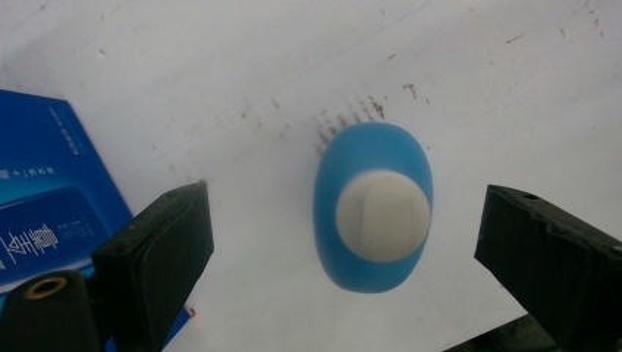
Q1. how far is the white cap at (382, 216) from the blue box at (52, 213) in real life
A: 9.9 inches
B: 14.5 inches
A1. A

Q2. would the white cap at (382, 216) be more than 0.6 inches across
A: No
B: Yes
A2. B

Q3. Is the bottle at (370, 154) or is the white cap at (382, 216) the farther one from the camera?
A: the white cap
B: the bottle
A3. B

